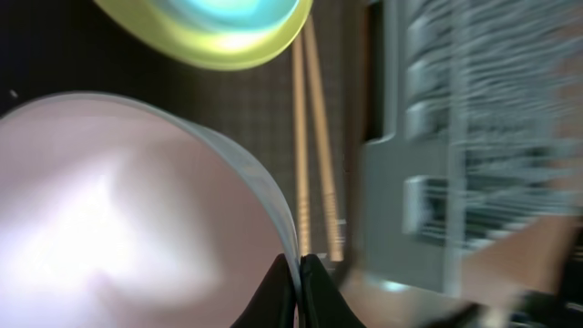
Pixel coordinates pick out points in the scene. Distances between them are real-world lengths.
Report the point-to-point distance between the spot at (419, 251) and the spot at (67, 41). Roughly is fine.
31 centimetres
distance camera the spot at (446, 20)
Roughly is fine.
26 centimetres
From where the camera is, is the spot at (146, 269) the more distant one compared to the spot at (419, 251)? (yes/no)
no
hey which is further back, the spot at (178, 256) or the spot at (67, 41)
the spot at (67, 41)
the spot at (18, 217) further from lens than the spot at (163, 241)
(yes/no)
no
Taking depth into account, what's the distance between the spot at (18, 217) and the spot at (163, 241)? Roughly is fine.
5 centimetres
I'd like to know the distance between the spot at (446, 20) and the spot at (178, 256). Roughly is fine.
28 centimetres
